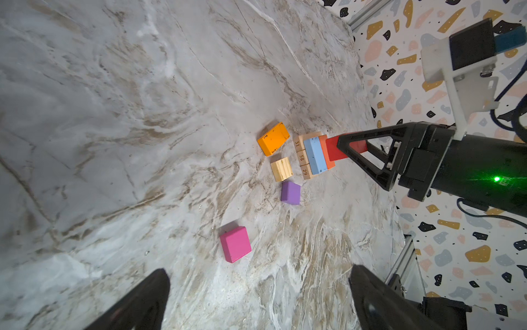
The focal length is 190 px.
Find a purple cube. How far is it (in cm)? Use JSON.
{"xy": [289, 188], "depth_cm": 29.6}
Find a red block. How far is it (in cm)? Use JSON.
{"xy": [335, 155], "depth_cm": 25.8}
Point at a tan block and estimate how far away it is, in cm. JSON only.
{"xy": [282, 171], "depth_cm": 29.4}
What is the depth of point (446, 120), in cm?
55.5
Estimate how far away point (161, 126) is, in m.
0.21
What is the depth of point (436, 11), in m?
0.53
